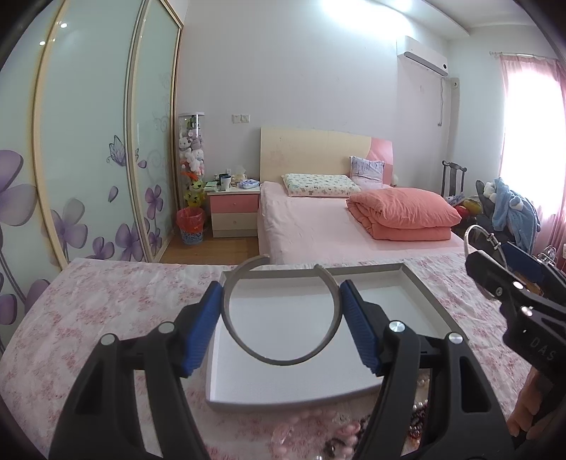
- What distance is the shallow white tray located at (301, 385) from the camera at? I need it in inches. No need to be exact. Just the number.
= 8
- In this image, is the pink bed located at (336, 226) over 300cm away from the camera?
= No
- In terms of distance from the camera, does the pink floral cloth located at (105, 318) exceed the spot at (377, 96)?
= No
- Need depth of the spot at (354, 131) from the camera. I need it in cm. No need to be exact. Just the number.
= 212
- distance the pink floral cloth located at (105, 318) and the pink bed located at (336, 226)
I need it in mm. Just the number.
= 1270
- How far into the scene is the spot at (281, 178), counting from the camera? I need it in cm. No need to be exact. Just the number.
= 215
